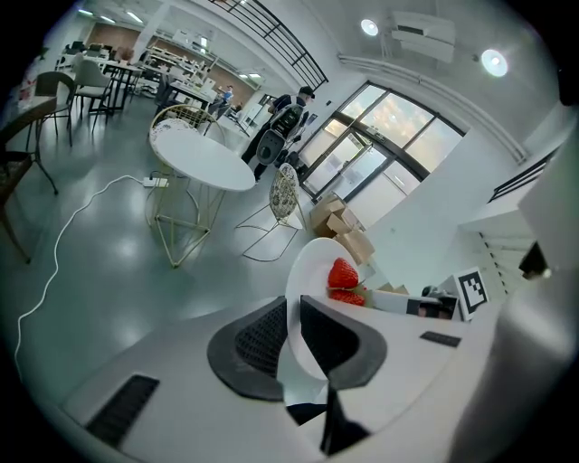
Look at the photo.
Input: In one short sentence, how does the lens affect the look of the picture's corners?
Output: The wide-angle lens leaves the corners dark or black.
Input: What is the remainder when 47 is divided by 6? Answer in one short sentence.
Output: The remainder is 5.
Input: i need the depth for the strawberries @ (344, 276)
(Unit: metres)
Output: Estimated at 0.14m.
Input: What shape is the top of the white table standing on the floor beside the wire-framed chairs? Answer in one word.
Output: Round
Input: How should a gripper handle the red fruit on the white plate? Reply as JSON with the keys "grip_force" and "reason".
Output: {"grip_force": "gentle", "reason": "soft fruit can bruise or be crushed if squeezed hard"}
